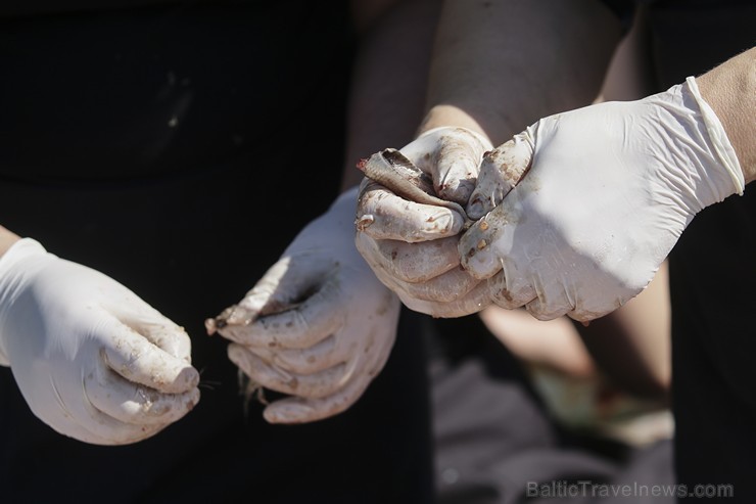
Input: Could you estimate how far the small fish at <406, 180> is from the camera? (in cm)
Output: 94.5 centimetres
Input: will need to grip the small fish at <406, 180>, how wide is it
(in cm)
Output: 2.5 centimetres
